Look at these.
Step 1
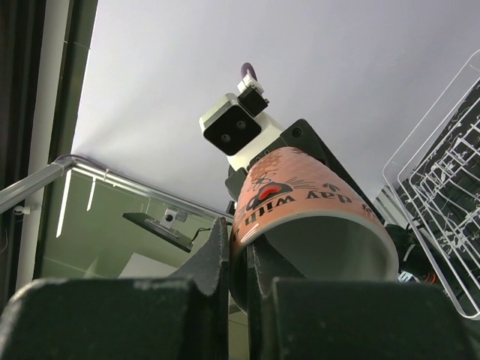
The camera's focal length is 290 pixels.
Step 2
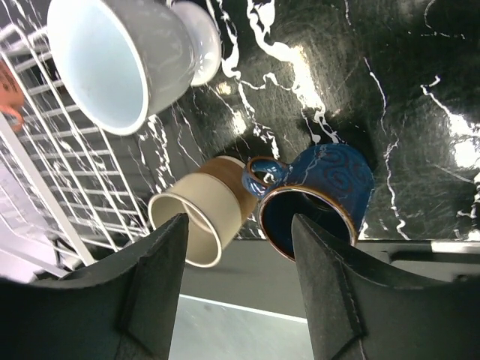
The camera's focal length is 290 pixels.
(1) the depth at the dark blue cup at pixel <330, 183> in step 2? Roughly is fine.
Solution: The depth is 0.17 m.
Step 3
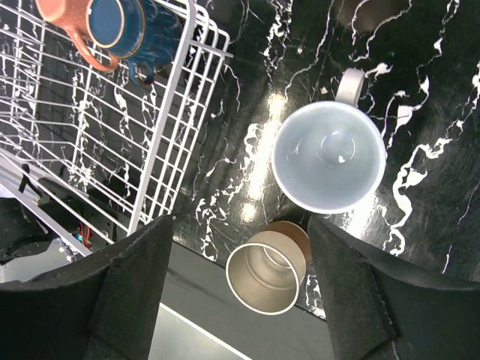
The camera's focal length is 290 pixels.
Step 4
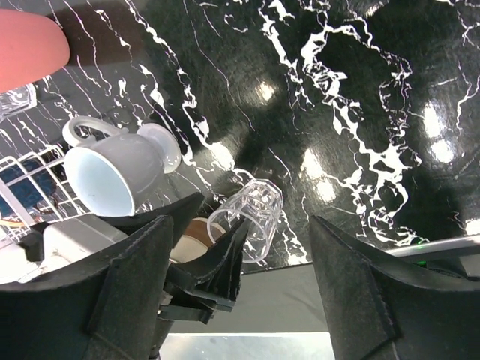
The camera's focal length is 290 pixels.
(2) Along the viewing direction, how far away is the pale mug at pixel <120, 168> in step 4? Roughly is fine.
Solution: About 0.26 m from the camera.
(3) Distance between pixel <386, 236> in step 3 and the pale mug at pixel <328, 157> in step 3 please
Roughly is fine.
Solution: It comes to 0.11 m.
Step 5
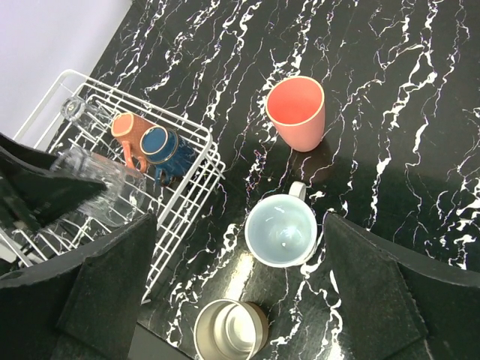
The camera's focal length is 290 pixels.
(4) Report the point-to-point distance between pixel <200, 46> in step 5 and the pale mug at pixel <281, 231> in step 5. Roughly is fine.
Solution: They're about 0.46 m apart.
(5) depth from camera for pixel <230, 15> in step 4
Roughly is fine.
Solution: Maybe 0.25 m.
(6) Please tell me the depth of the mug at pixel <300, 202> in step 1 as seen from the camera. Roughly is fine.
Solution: Somewhere near 0.11 m.
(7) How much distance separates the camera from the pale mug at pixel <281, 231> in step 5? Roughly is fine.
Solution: The camera is 0.41 m from the pale mug at pixel <281, 231> in step 5.
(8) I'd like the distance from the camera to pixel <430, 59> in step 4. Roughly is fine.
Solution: Roughly 0.21 m.
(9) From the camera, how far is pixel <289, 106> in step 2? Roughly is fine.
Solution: Somewhere near 0.23 m.
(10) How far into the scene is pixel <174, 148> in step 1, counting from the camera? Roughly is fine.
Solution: I'd say 0.88 m.
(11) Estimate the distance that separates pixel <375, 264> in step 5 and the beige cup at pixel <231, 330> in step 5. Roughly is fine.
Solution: Estimated: 0.36 m.
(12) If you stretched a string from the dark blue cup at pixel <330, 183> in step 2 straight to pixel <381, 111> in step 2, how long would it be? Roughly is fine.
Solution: Around 0.07 m, point to point.
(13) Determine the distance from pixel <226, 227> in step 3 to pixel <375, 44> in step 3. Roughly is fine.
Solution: Roughly 0.27 m in a straight line.
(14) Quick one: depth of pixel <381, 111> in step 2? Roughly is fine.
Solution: About 0.20 m from the camera.
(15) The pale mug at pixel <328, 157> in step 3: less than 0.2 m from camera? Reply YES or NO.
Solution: NO
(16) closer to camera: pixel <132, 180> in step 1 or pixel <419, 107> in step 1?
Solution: Pixel <419, 107> in step 1 is in front.
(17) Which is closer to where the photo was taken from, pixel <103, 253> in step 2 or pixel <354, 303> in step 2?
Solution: I'd say pixel <354, 303> in step 2.
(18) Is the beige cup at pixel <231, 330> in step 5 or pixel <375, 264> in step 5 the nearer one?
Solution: The nearer one is pixel <375, 264> in step 5.
